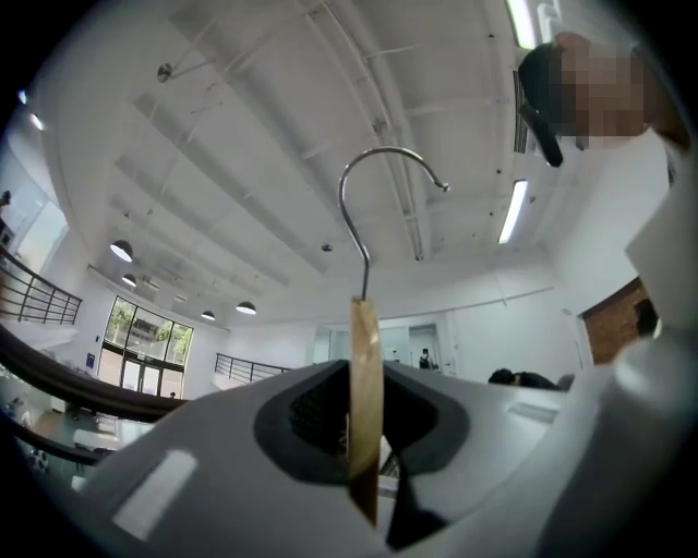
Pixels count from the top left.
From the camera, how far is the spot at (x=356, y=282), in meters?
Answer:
The spot at (x=356, y=282) sits about 4.136m away.
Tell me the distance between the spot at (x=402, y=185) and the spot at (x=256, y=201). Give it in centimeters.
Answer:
About 259.0cm apart.
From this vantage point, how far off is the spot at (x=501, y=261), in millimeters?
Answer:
The depth is 2874mm.
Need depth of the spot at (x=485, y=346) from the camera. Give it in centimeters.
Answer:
About 252.2cm.
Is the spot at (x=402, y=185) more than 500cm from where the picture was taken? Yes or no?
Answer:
no
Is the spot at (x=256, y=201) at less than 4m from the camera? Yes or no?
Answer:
yes
